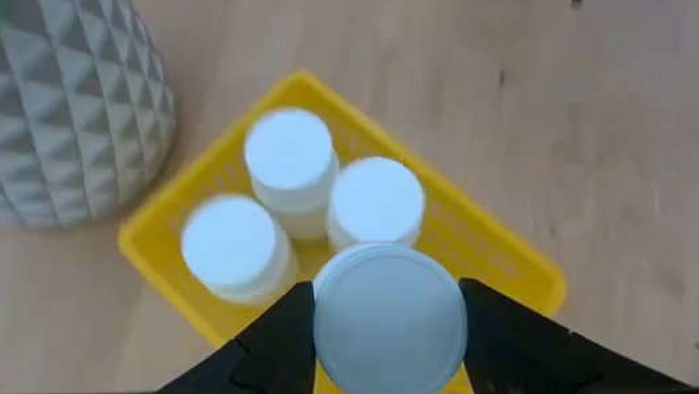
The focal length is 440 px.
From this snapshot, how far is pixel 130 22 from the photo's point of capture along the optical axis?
18.9 cm

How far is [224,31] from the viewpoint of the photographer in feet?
0.93

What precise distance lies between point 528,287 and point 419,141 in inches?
4.35

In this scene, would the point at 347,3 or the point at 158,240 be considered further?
the point at 347,3

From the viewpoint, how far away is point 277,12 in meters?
0.29

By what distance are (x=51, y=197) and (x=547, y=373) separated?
214mm

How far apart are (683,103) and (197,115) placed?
30.2 cm

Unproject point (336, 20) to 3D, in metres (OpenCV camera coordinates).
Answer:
(-0.009, -0.117, 0.294)

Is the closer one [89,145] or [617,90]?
[89,145]

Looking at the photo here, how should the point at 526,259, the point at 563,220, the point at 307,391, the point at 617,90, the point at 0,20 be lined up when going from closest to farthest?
the point at 307,391 → the point at 0,20 → the point at 526,259 → the point at 563,220 → the point at 617,90

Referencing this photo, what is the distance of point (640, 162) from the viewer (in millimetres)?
262

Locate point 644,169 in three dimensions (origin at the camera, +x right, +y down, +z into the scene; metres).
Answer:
(0.176, -0.016, 0.260)

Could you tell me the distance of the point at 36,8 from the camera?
0.14 meters

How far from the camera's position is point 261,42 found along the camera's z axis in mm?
282

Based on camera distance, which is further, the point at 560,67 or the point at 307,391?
the point at 560,67

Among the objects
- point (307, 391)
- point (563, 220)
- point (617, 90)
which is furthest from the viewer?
point (617, 90)

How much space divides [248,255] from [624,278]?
0.20 meters

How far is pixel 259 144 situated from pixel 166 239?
0.06m

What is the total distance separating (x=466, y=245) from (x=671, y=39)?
0.23 meters

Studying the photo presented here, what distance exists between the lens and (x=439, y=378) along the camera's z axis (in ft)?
0.30

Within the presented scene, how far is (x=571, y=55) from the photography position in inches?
11.37

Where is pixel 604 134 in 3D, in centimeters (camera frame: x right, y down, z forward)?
(15.6, -3.8, 26.8)

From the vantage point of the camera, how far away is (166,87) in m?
0.23
